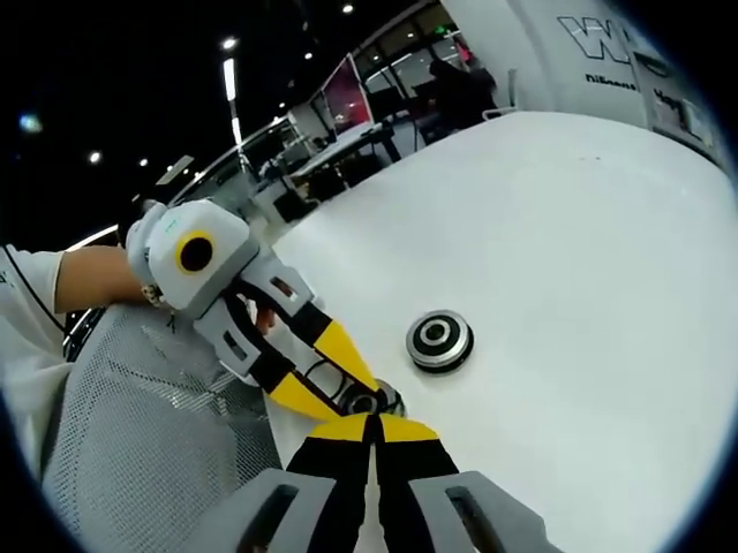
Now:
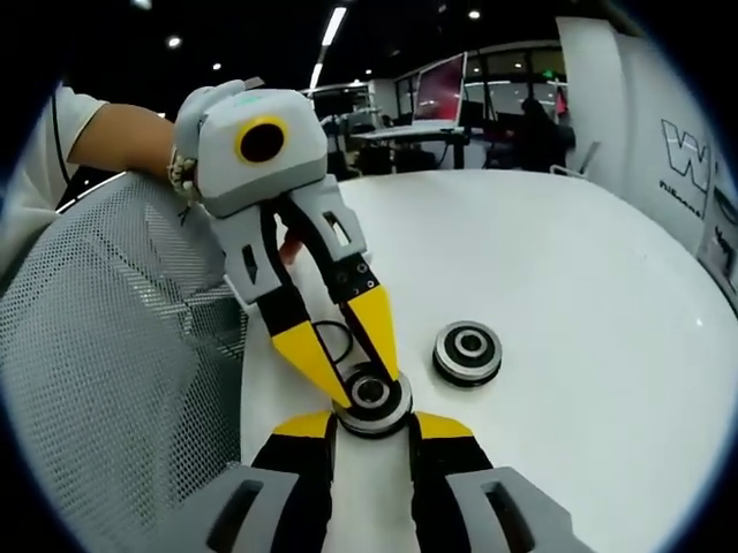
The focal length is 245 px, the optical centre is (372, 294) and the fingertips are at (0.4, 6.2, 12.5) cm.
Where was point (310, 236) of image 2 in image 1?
[269, 303]
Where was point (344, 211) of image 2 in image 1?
[285, 271]
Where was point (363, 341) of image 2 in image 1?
[341, 370]
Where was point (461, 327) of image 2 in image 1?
[424, 322]
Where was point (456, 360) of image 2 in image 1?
[426, 352]
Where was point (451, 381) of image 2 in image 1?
[431, 372]
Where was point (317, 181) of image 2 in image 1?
[255, 256]
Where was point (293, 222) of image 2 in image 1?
[255, 295]
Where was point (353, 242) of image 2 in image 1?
[300, 294]
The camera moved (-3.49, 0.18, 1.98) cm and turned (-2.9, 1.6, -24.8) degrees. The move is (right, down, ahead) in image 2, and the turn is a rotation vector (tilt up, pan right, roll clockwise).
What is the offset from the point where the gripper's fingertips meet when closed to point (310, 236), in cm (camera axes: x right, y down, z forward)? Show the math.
Match in image 1: (269, 303)
Lens distortion: too large to triangulate
Depth ≈ 14.3 cm
Right of the camera ≈ -3.8 cm
Down from the camera ≈ -3.5 cm
Offset = (right, down, depth) − fingertips = (-3.8, -3.5, 14.3) − (0.4, 6.2, 12.5) = (-4.2, -9.7, 1.8) cm
Between the fingers? no
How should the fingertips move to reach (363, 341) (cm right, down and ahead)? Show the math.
Match in image 1: (341, 370)
Lens distortion: small
Without the rotation = (341, 370) rotated by (2.9, -1.6, 24.8) degrees = (308, 336)
Parallax in x = 308 − 363 = -55 px
Pixels from centre = 308 − 372 = -64 px
Depth = (focal length × move right − pixels from centre × move ahead) / parallax = (245 × (-3.49) − (-64) × 1.98) / (-55) = (-855.05 − (-126.72)) / (-55) = -728.33 / (-55) = 13.2 cm
Right of the camera = (x − centre x) × depth / focal length = (363 − 372) × 13.2 / 245 = -0.5 cm
Down from the camera = (y − centre y) × depth / focal length = (341 − 294) × 13.2 / 245 = 2.5 cm
Offset = (right, down, depth) − fingertips = (-0.5, 2.5, 13.2) − (0.4, 6.2, 12.5) = (-0.9, -3.7, 0.7) cm
Between the fingers? no
